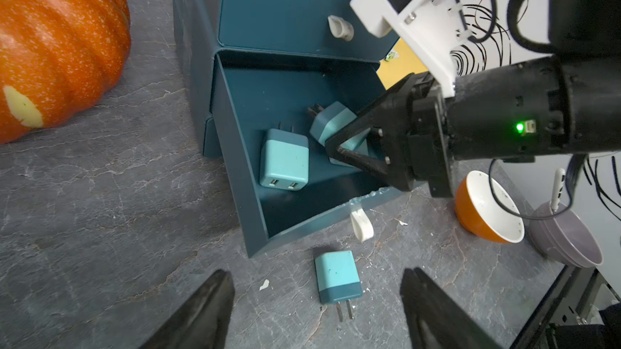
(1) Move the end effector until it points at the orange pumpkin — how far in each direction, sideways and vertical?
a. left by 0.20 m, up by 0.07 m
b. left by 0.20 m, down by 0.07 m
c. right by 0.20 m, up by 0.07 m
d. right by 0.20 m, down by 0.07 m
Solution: a.
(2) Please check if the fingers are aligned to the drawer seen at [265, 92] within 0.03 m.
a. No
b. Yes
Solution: a.
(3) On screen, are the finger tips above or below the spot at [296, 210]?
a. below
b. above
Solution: a.
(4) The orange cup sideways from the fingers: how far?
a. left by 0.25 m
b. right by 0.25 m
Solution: b.
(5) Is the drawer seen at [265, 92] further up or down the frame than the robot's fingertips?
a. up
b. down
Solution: a.
